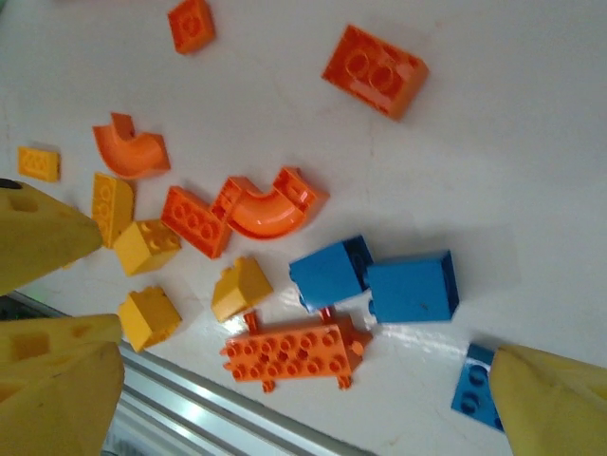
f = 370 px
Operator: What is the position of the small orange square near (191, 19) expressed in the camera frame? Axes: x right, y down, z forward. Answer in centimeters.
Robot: (-8.2, -15.5, 27.5)
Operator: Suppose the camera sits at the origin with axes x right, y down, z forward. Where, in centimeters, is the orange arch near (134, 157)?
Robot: (-14.1, -6.0, 31.3)
